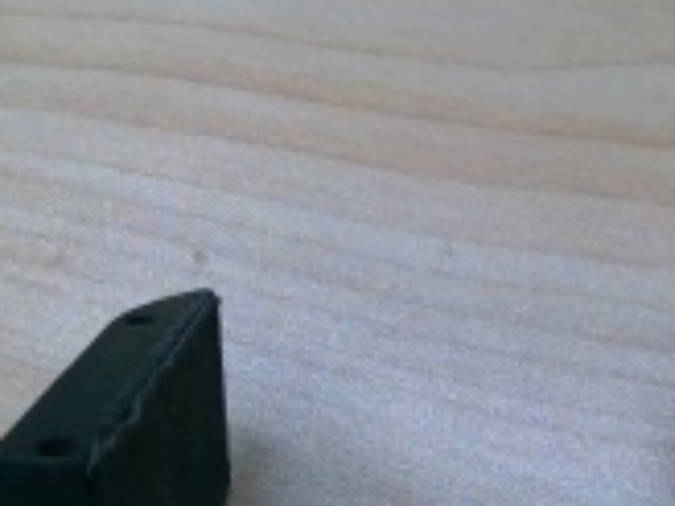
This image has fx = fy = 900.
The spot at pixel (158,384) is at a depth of 2.8 inches.
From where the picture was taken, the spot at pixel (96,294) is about 4.7 inches away.
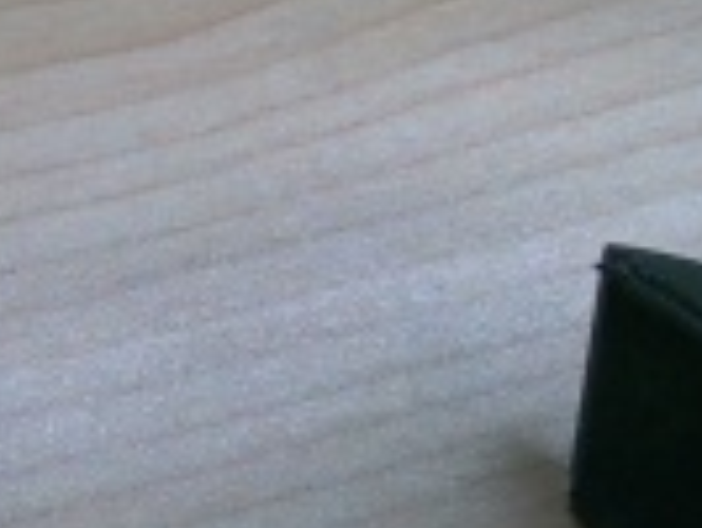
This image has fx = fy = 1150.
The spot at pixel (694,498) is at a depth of 3.3 inches.
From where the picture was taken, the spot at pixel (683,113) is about 5.4 inches away.
